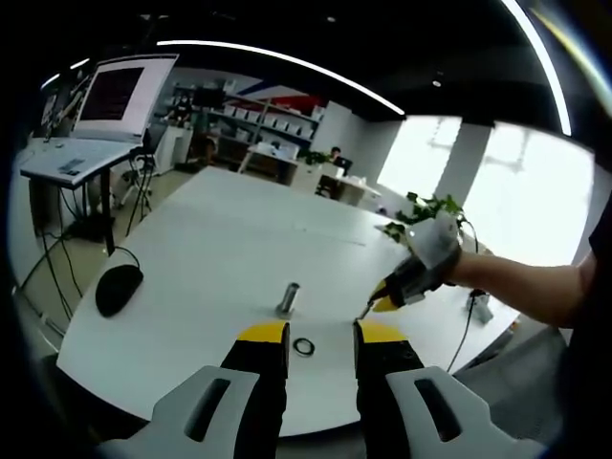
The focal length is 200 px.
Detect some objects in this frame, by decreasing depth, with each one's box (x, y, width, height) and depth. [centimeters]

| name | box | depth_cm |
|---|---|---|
| white standing desk | [237, 147, 144, 60] | 347.6 |
| green potted plant | [296, 148, 35, 17] | 340.4 |
| computer monitor | [192, 88, 33, 21] | 302.1 |
| white standing desk | [155, 125, 38, 50] | 282.8 |
| green potted plant | [382, 192, 85, 51] | 103.0 |
| white standing desk | [57, 168, 461, 268] | 39.7 |
| metal cylinder | [276, 282, 24, 35] | 32.4 |

